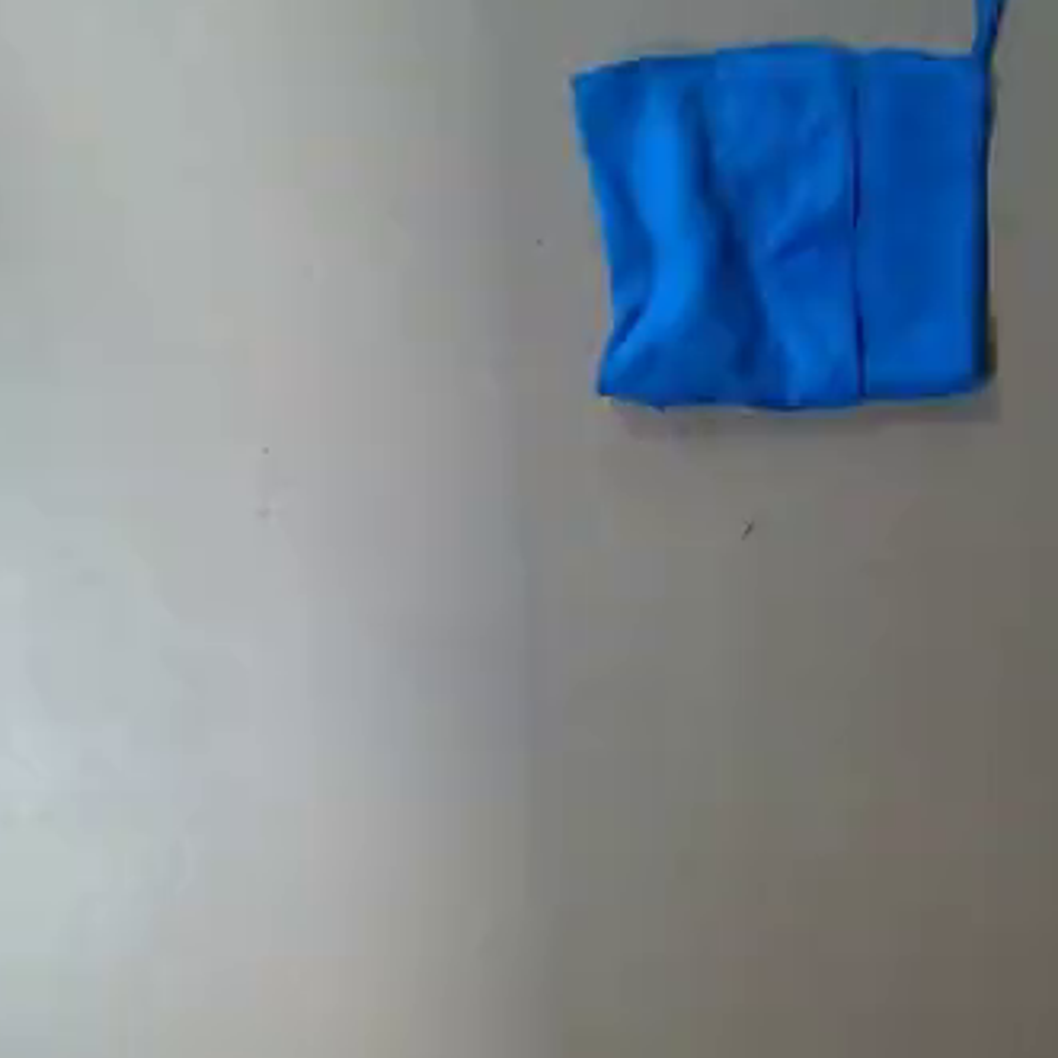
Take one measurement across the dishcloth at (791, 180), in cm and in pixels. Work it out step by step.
True size ≈ 17.1 cm
Opposite edges: (593, 197), (988, 165)
Size in the image = sqrt((988 - 593)^2 + (197 - 165)^2) = 396 px
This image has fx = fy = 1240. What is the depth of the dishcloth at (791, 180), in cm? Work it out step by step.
Distance from the camera = focal length * true size / size in the image = 1240 * 17.1 / 396 = 53.5 cm
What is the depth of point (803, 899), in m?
0.616
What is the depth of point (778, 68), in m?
0.519
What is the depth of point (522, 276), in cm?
54.9
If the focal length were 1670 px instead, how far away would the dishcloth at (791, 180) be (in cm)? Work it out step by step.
Distance from the camera = focal length * true size / size in the image = 1670 * 17.1 / 396 = 72.1 cm
